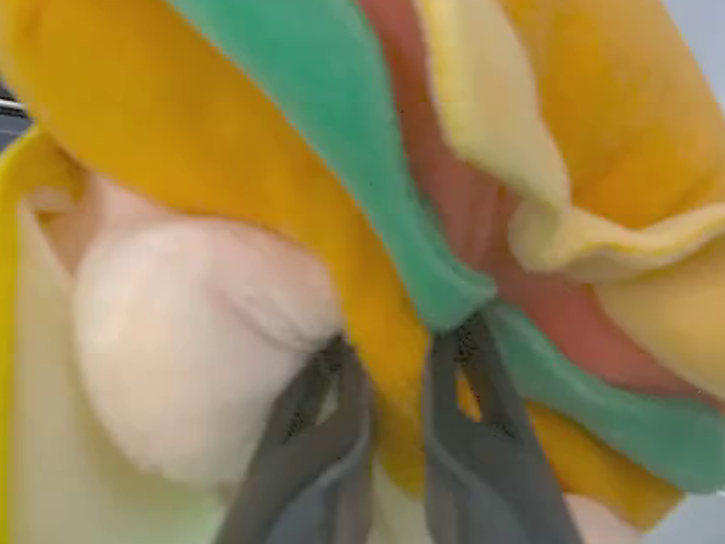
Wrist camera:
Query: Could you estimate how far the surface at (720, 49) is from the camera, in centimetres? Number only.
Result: 26.1
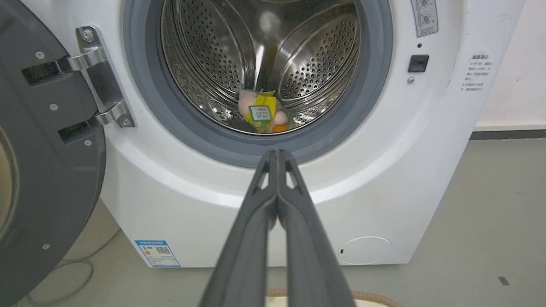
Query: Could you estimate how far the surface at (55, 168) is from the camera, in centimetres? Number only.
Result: 30.1
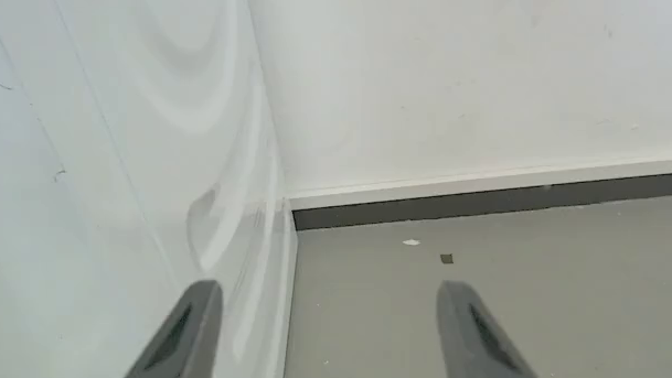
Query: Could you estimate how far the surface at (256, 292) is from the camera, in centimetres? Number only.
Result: 54.3
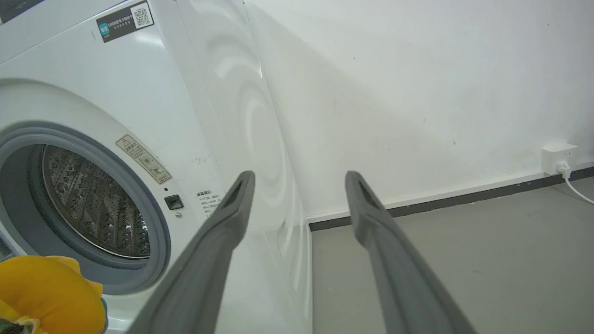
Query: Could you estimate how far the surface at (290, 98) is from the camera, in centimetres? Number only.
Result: 75.3
